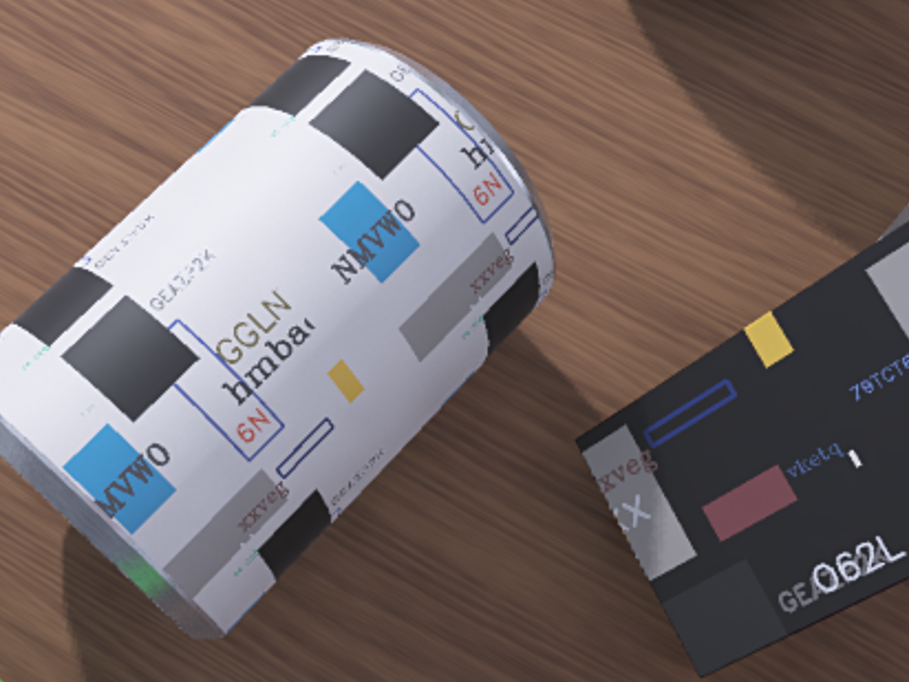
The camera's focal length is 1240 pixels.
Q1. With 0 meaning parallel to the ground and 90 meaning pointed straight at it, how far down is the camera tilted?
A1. Around 68°

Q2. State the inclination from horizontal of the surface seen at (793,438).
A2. Around 42°

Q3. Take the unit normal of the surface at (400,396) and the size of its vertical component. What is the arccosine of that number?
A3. Around 66°

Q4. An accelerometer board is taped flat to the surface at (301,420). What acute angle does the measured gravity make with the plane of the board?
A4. Around 45°

